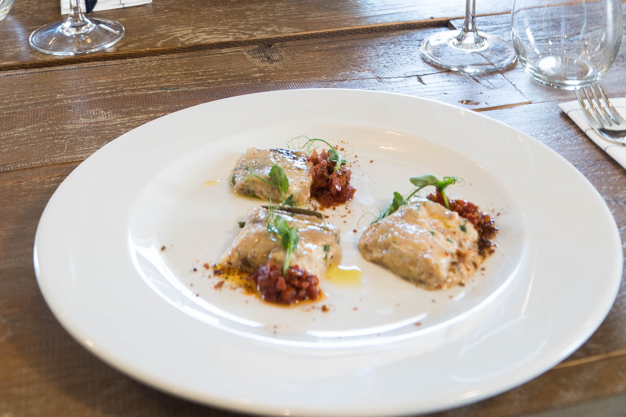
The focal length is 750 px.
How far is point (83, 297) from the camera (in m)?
0.35
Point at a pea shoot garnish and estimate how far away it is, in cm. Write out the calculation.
Pixel: (419, 186)
Endpoints: (372, 222), (456, 177)
Size in pixels = √((456 − 372)² + (222 − 177)²) = 95 px
True size ≈ 5.4 cm
Depth = focal length × true size ÷ size in pixels = 750 × 5.4 ÷ 95 = 42.6 cm
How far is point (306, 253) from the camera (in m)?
0.40
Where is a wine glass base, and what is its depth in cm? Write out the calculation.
Pixel: (468, 52)
Endpoints: (419, 48), (514, 56)
Size in pixels = √((514 − 419)² + (56 − 48)²) = 95 px
True size ≈ 7.5 cm
Depth = focal length × true size ÷ size in pixels = 750 × 7.5 ÷ 95 = 59.2 cm
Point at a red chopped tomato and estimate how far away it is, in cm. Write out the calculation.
Pixel: (284, 284)
Endpoints: (246, 278), (319, 290)
Size in pixels = √((319 − 246)² + (290 − 278)²) = 74 px
True size ≈ 3.8 cm
Depth = focal length × true size ÷ size in pixels = 750 × 3.8 ÷ 74 = 38.5 cm
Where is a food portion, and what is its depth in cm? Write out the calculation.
Pixel: (430, 236)
Endpoints: (361, 236), (494, 237)
Size in pixels = √((494 − 361)² + (237 − 236)²) = 133 px
True size ≈ 7.1 cm
Depth = focal length × true size ÷ size in pixels = 750 × 7.1 ÷ 133 = 40.0 cm
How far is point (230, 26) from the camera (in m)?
0.66
